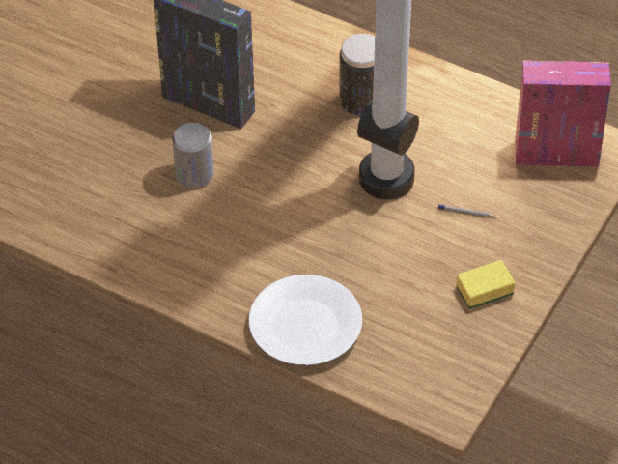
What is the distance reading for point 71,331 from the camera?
189.51 inches

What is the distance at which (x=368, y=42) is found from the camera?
3969 mm

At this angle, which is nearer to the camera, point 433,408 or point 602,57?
point 433,408

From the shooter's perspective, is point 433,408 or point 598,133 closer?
point 433,408

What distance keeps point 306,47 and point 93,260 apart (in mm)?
671

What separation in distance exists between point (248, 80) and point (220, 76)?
0.188 feet

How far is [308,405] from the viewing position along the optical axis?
4.674 meters

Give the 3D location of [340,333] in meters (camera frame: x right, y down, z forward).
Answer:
(0.056, 0.181, 3.698)

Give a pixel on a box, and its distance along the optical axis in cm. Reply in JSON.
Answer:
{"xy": [207, 57], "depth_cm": 392.1}

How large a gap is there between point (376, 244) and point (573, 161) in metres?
0.422

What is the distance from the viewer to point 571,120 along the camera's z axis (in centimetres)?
386.0

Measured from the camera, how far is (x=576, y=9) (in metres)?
5.481

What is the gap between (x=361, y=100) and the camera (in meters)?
4.006

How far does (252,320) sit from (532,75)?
681mm

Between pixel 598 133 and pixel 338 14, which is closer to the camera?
pixel 598 133

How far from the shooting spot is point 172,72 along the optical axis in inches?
157.88

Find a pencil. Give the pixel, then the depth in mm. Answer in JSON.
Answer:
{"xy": [466, 211], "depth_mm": 3879}

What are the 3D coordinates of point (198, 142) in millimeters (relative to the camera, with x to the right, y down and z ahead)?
(-205, -165, 3856)

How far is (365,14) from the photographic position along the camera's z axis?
547.3cm
